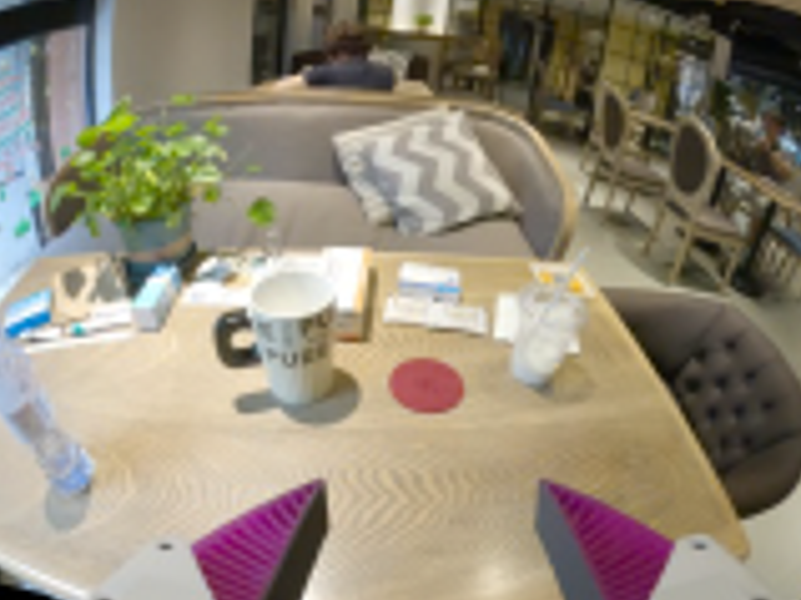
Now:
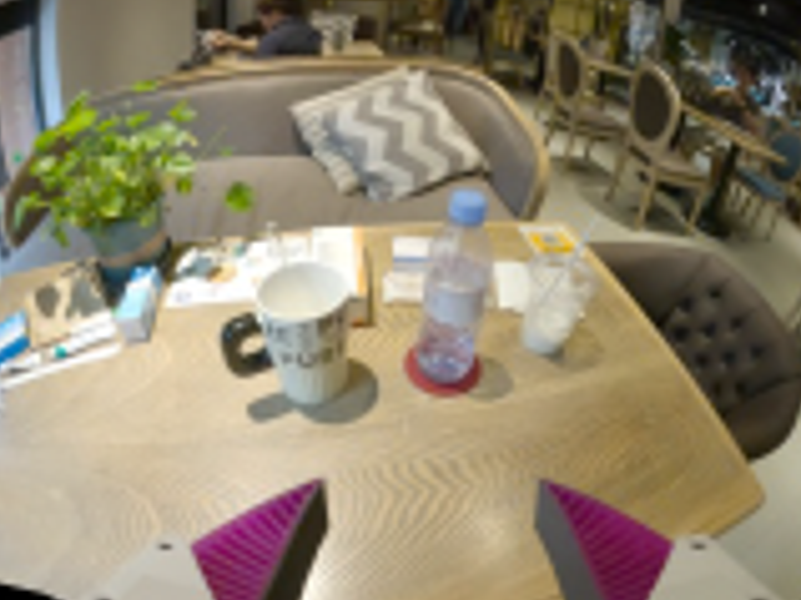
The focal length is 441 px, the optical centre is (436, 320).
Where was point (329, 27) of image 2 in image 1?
[382, 63]
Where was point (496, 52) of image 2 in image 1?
[547, 102]
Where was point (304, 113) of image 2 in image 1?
[345, 144]
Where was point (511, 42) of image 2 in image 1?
[563, 92]
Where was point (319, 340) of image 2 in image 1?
[301, 340]
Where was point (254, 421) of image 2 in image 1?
[238, 412]
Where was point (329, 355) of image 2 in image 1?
[309, 356]
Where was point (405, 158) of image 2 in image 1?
[437, 195]
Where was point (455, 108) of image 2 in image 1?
[490, 149]
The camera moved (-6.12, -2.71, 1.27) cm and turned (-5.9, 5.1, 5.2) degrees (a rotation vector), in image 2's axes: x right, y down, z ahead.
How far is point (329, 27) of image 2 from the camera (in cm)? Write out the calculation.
Match in image 1: (382, 63)
Lens distortion: too large to triangulate
Estimated depth ~ 285.0 cm
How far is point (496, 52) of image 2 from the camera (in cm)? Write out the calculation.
Match in image 1: (547, 102)
Lens distortion: too large to triangulate
Estimated depth ~ 545.4 cm
